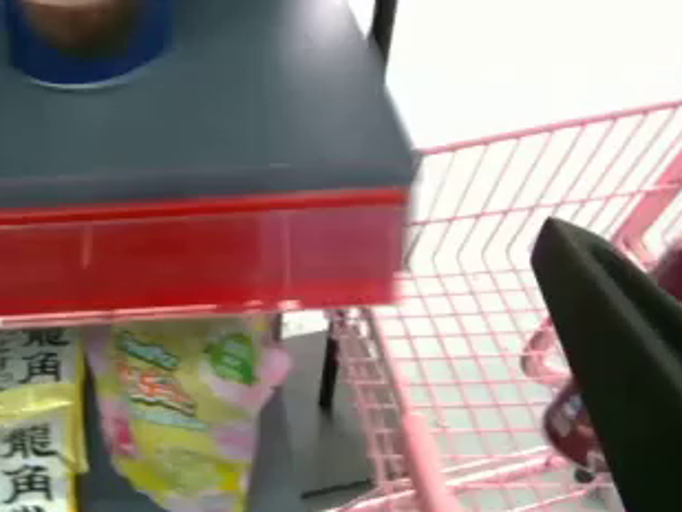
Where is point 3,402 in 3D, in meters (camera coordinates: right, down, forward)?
(-0.284, 0.125, 0.572)

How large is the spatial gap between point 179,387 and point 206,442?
52 millimetres

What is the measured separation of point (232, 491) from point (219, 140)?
0.380 m

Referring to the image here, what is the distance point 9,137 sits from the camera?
0.223 m

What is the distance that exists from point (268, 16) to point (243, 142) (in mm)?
87

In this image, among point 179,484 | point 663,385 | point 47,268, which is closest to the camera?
point 663,385

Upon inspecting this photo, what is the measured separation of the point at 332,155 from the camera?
0.759 ft

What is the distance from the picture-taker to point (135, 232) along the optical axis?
0.696 ft

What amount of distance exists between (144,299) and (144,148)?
4.8 centimetres

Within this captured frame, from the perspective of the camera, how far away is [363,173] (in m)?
0.230

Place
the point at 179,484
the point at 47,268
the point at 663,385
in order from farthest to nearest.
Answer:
the point at 179,484 → the point at 47,268 → the point at 663,385

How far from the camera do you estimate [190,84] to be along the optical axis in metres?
0.254

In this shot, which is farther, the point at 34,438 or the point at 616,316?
the point at 34,438

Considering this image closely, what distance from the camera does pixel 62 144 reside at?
223 millimetres

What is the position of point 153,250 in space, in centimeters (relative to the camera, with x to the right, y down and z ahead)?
(-5.7, -0.2, 21.6)

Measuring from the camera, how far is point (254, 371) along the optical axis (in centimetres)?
46.0

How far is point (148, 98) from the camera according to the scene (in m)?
0.246

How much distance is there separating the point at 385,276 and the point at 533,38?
2.016m

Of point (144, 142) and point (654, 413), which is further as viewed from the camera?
point (144, 142)

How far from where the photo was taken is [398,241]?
9.37 inches

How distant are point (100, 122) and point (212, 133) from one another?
0.126 feet

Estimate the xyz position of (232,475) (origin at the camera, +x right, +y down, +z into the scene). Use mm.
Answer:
(-79, 162, 527)

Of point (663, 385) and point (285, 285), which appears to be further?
point (285, 285)
